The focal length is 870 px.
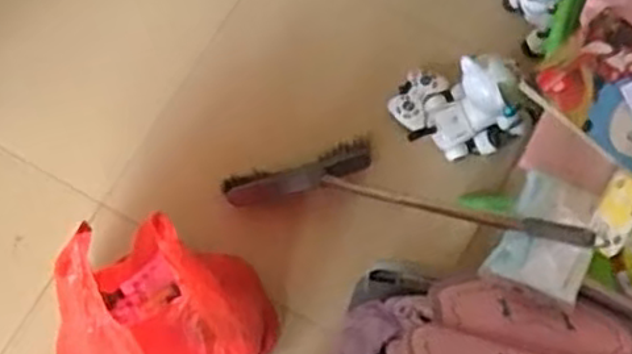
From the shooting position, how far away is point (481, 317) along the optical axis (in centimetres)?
91.6

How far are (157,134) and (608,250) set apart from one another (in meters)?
0.967

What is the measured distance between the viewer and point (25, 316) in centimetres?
149.9

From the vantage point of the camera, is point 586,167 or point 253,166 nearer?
point 586,167

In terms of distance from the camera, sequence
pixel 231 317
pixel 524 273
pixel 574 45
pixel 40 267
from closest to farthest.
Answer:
pixel 524 273 → pixel 574 45 → pixel 231 317 → pixel 40 267

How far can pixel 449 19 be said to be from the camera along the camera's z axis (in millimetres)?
1672

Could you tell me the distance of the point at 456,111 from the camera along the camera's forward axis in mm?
1536

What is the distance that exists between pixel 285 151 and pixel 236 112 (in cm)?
13.0

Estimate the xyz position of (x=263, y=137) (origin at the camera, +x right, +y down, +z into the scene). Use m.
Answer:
(-0.098, -0.074, 1.635)

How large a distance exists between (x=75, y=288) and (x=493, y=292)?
23.04 inches

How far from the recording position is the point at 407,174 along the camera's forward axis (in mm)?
1546

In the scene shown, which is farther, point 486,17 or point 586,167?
point 486,17

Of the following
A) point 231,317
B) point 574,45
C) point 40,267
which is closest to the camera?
point 574,45

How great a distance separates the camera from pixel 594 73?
1.001m

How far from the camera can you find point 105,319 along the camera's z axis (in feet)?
3.913

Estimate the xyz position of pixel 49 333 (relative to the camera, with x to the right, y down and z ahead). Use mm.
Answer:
(-460, 270, 1489)

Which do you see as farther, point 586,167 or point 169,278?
point 169,278

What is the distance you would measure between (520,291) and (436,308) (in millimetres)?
92

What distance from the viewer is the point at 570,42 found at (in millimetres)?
1015

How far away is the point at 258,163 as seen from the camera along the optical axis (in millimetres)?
1620

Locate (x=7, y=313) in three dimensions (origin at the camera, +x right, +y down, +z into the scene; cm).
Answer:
(-53.9, 23.9, 150.7)

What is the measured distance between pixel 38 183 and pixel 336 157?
0.540 metres

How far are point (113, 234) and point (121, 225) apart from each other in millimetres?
21
